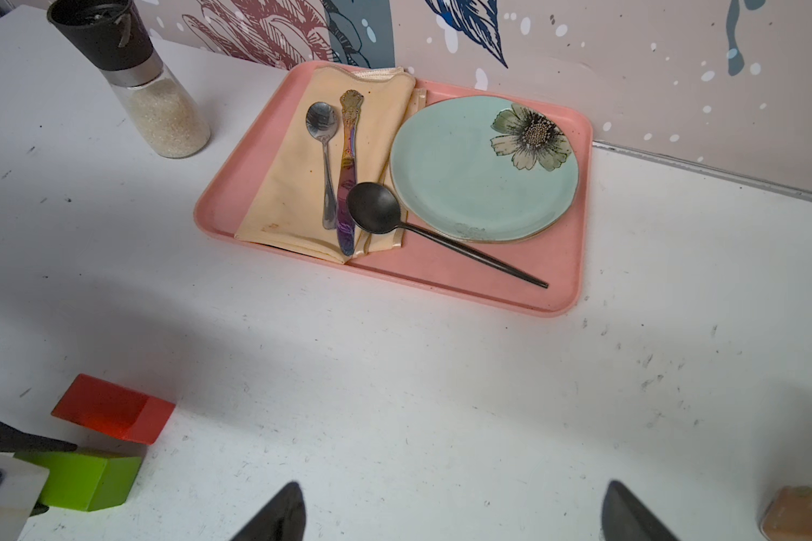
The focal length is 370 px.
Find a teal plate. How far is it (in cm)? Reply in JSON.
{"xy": [477, 150], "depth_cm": 41.0}
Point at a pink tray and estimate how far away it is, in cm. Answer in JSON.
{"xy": [423, 265], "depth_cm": 35.0}
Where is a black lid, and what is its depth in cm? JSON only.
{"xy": [95, 15], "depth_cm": 31.6}
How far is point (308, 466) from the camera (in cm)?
27.1
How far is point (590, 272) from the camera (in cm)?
35.6
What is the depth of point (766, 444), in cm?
29.0
